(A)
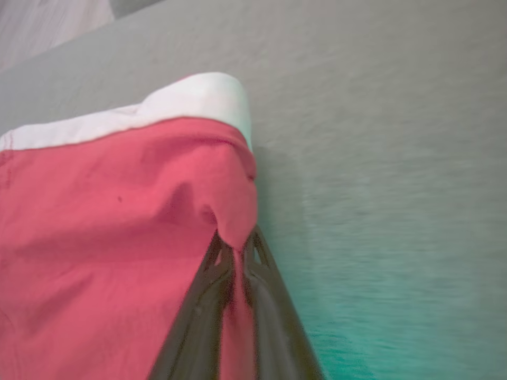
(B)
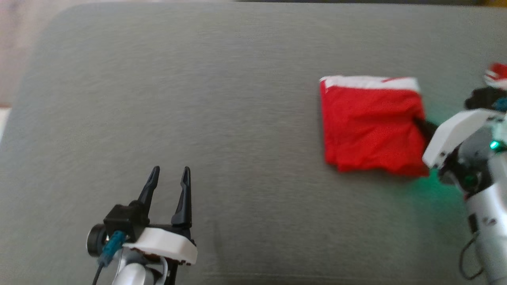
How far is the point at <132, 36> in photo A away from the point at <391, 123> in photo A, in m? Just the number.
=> 0.234
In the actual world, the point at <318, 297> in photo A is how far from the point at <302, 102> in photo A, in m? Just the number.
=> 0.102
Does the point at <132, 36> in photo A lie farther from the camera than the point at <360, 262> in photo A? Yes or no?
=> Yes.
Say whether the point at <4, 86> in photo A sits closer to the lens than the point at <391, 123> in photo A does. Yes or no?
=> No.
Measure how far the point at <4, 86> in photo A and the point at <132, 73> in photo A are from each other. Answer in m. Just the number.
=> 0.227
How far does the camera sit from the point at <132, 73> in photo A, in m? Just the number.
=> 0.210
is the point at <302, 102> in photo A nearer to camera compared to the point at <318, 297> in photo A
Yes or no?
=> No.
